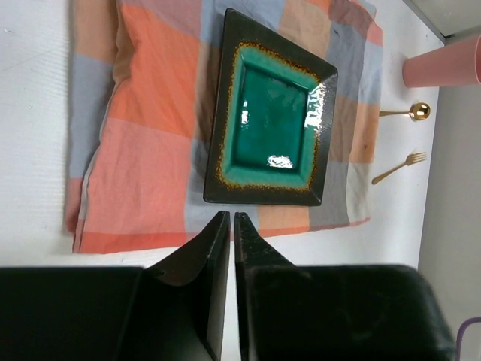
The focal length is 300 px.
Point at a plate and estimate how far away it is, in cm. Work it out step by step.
Position in the image: (271, 137)
Edges: (262, 203), (282, 38)
Span in pixels = √((282 - 262)² + (203 - 38)²) = 166 px
Physical span ≈ 20.8 cm
Distance = focal length × physical span / span in pixels = 300 × 20.8 / 166 = 37.6 cm
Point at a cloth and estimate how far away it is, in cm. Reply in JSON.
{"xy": [147, 54], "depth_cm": 26.8}
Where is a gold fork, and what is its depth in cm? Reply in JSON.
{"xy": [415, 158], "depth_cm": 68.8}
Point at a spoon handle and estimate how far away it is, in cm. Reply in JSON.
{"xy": [388, 113], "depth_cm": 58.9}
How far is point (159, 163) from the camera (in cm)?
29.4
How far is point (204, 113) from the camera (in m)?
0.321
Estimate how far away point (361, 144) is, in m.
0.503
